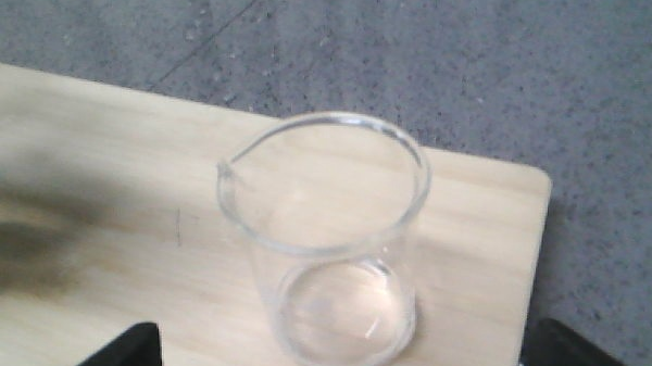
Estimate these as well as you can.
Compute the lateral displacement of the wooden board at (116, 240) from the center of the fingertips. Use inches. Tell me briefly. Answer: Close to 3.3 inches left.
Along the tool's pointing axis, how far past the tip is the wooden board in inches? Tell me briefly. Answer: The wooden board: 3.1 inches.
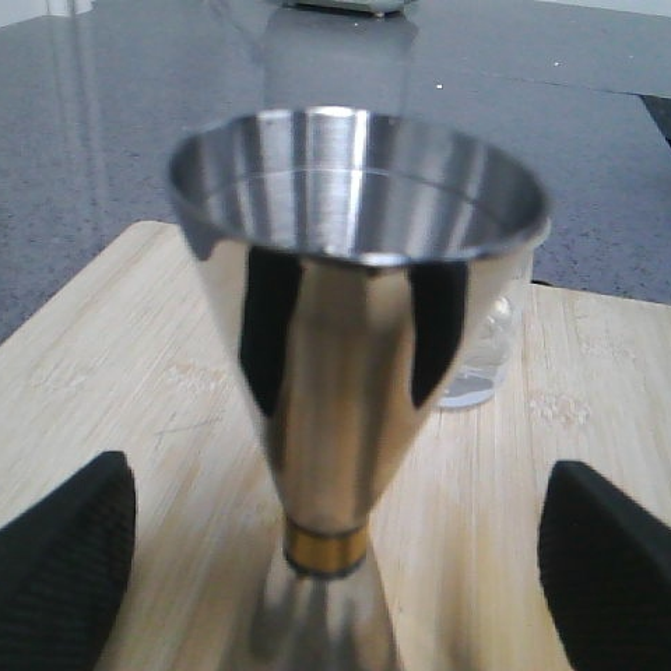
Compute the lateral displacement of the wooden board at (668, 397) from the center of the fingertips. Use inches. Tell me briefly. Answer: Close to 4.5 inches right.
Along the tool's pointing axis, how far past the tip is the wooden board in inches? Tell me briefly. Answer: The wooden board: 4.6 inches.
